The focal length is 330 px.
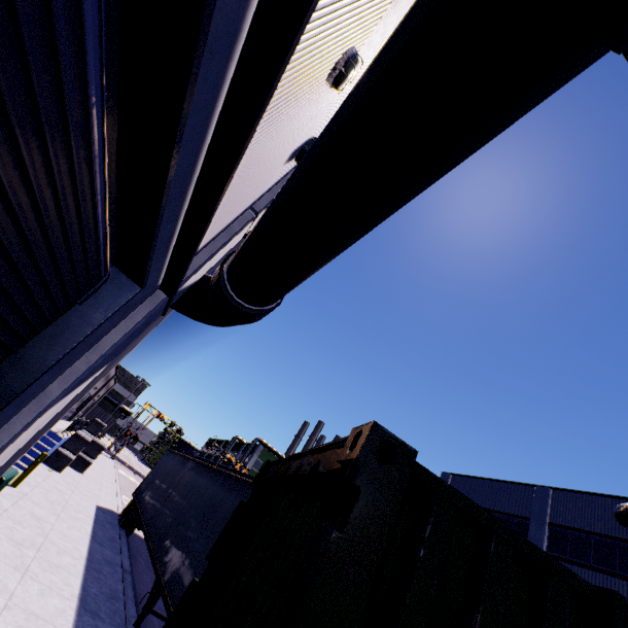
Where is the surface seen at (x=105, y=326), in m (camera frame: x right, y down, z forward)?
(-2.79, 0.18, 4.33)

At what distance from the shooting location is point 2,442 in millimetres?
3877

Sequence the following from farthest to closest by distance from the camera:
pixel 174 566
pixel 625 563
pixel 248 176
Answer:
1. pixel 625 563
2. pixel 174 566
3. pixel 248 176

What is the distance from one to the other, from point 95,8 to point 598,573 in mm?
28138

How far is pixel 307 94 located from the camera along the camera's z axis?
3843 millimetres

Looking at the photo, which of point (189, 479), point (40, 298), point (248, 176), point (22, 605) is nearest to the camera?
point (40, 298)

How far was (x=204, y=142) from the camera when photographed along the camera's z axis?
253 centimetres

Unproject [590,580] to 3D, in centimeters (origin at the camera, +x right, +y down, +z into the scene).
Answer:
(1512, 1461, 1818)

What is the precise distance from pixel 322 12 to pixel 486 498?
3123 centimetres

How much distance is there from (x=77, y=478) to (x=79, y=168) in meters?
22.2

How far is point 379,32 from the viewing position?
14.5 feet

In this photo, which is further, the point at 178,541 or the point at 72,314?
the point at 178,541

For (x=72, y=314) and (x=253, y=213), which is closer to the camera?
(x=72, y=314)

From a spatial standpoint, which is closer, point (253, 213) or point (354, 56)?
point (354, 56)

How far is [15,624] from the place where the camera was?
5089mm

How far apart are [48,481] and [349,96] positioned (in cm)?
1829

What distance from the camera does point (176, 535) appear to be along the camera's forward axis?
8.75 meters

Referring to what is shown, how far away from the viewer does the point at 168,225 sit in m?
3.32

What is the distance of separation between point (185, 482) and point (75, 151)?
12.3 m

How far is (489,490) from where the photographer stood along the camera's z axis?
84.6 ft

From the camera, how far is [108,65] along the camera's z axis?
5.88ft

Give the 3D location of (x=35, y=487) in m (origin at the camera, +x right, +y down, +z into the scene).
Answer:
(-10.26, 6.39, 11.81)

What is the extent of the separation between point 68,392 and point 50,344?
1.26 meters
